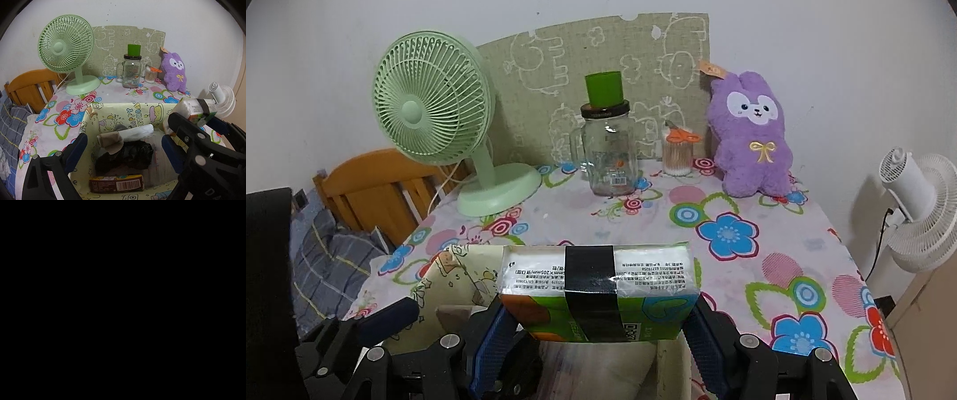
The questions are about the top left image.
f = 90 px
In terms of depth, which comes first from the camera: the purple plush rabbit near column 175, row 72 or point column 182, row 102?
point column 182, row 102
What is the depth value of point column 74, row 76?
0.479 m
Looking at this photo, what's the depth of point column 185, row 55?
0.425 m
